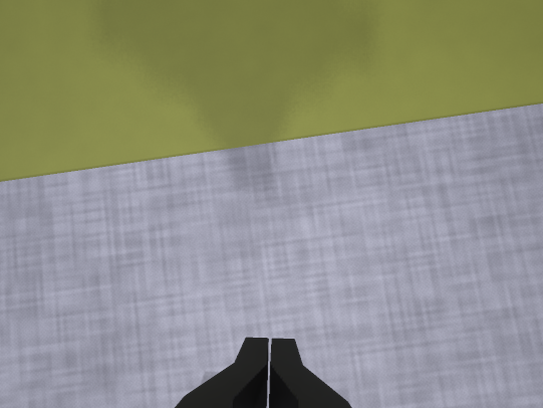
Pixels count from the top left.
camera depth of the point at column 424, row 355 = 19.2cm
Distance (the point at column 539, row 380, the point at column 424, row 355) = 5.4cm
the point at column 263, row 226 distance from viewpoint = 20.6cm
